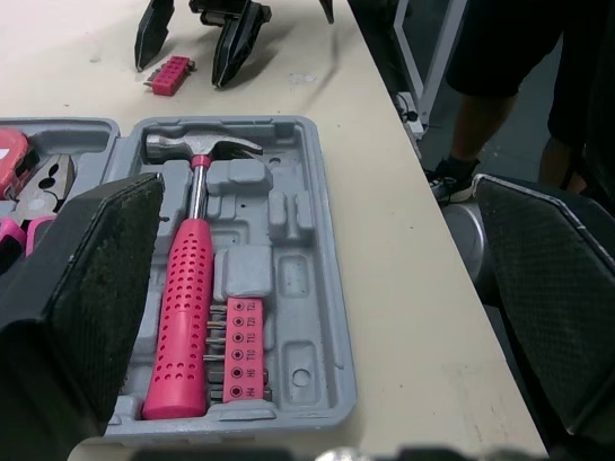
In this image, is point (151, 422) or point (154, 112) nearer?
point (151, 422)

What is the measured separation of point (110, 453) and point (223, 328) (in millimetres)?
64

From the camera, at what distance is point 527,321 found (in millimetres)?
79

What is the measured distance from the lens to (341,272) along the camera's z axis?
0.239 meters

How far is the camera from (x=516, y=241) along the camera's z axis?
0.273ft

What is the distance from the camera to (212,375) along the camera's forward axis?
181 millimetres

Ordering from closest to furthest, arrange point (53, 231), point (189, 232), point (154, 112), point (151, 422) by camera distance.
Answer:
point (53, 231) → point (151, 422) → point (189, 232) → point (154, 112)

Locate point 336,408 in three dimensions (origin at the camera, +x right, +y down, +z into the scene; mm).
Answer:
(11, 68, 171)

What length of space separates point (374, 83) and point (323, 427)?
298mm

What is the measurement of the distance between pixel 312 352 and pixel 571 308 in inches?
5.59

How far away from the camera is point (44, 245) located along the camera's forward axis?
62 mm

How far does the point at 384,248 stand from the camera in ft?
0.830

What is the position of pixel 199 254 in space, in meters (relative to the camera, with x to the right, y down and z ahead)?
(-0.053, 0.012, 0.216)

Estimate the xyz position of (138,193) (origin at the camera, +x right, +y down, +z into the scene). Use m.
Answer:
(-0.032, -0.007, 0.083)

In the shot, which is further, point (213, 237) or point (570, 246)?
point (213, 237)

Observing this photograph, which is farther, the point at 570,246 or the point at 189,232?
the point at 189,232

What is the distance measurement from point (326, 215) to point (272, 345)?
7.9 centimetres

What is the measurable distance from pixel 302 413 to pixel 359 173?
17.5 centimetres

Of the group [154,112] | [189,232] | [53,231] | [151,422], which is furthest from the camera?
[154,112]

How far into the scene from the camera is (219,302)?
20.7 centimetres

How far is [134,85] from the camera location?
0.362 metres

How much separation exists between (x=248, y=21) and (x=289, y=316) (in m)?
0.254

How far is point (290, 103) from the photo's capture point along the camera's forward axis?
1.166ft
